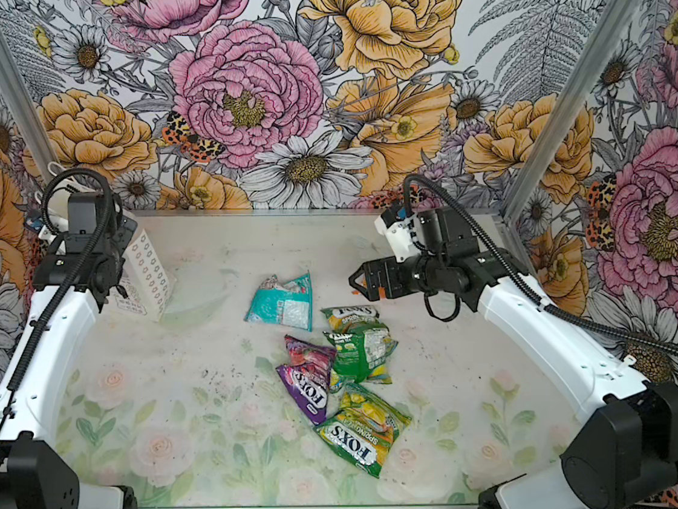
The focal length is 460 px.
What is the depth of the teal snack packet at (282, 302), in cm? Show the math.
Physical span ~ 14.4 cm
Edge pixels: (249, 302), (314, 302)
Span in pixels = 314 - 249 = 65 px
Distance from the camera = focal length * physical span / span in pixels = 460 * 14.4 / 65 = 101.9 cm
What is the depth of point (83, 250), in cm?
54.2
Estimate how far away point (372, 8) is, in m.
0.883
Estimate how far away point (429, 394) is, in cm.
92.1
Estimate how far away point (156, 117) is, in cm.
105.4
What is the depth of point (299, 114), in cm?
105.1
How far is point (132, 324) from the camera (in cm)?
101.9
